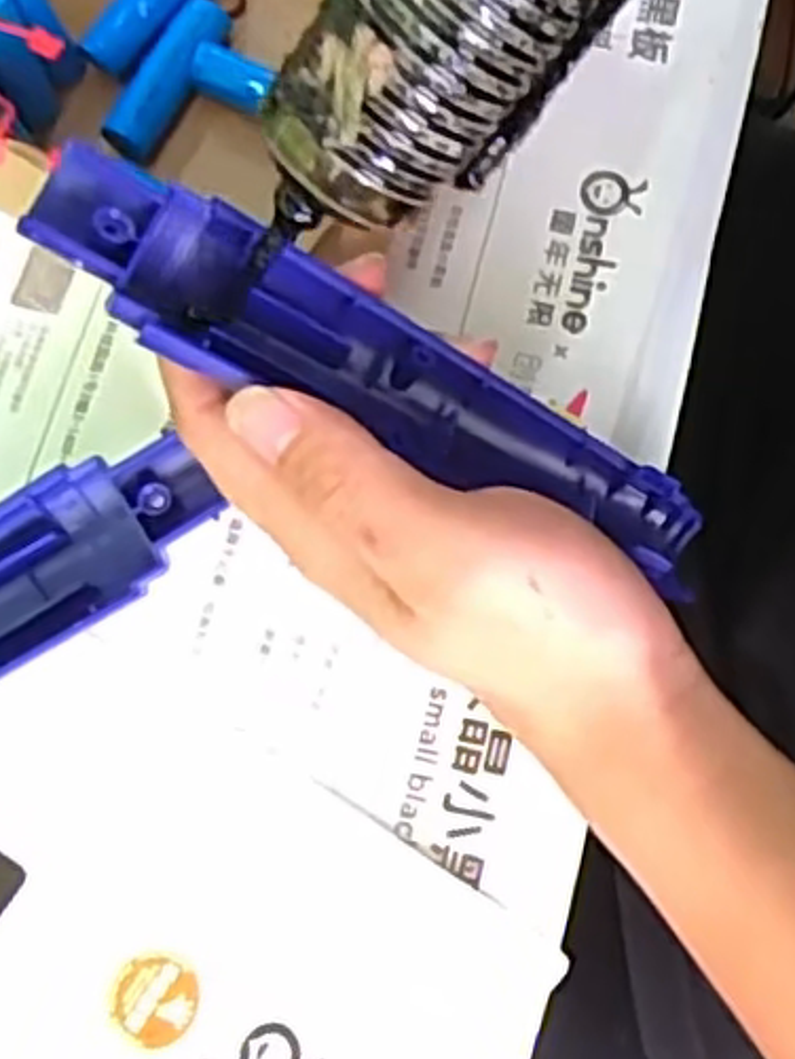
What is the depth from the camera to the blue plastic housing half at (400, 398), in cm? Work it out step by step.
Opposite edges: (41, 190), (677, 571)
True size parallel to the image plane ≈ 16.9 cm
Apparent size = sqrt((677 - 41)^2 + (571 - 190)^2) = 741 px
Focal length ≈ 1190 px
Depth = focal length * true size / apparent size = 1190 * 16.9 / 741 = 27.1 cm
